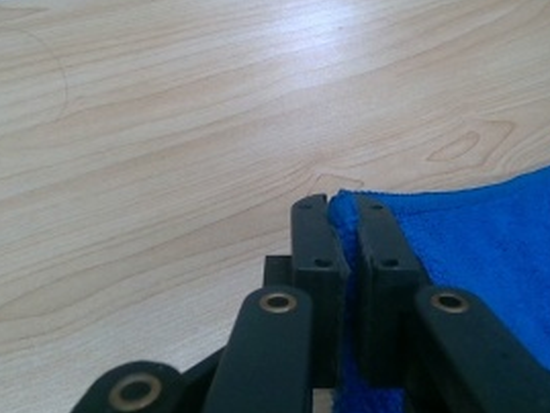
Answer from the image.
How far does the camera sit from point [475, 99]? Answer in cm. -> Looks like 24.0 cm.
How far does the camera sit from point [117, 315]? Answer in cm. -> Looks like 16.0 cm.
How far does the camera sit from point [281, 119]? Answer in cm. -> Looks like 21.8 cm.
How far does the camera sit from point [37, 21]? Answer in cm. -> Looks like 24.0 cm.
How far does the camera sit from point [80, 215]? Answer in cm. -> Looks like 18.0 cm.
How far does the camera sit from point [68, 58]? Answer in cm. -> Looks like 22.7 cm.
